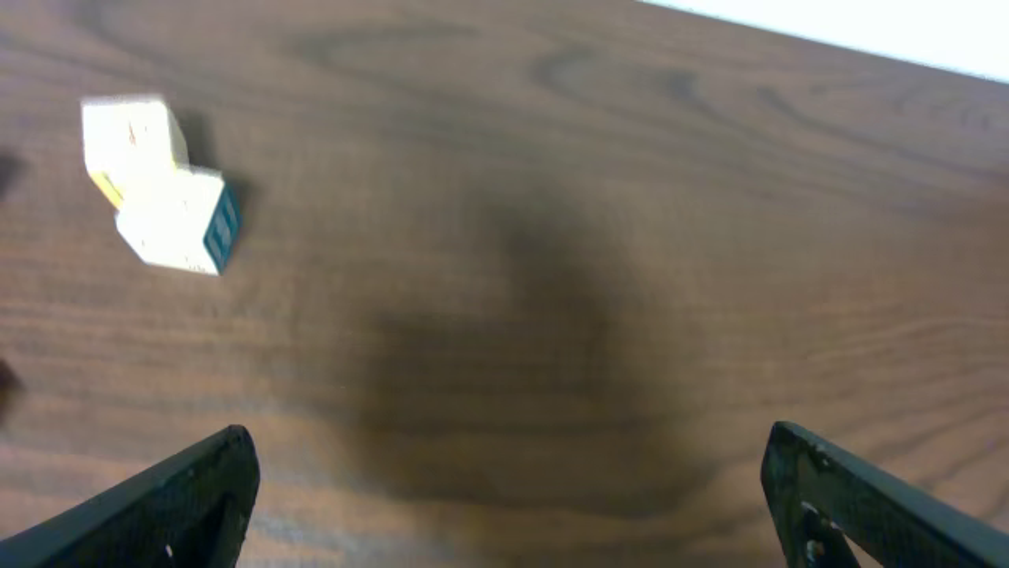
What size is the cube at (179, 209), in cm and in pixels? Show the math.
Actual size ≈ 4.2 cm
Opposite edges: (170, 267), (187, 168)
Size in the image = √((187 - 170)² + (267 - 168)²) = 100 px
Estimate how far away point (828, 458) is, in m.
0.078
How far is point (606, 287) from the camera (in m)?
0.262
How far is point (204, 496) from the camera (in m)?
0.078
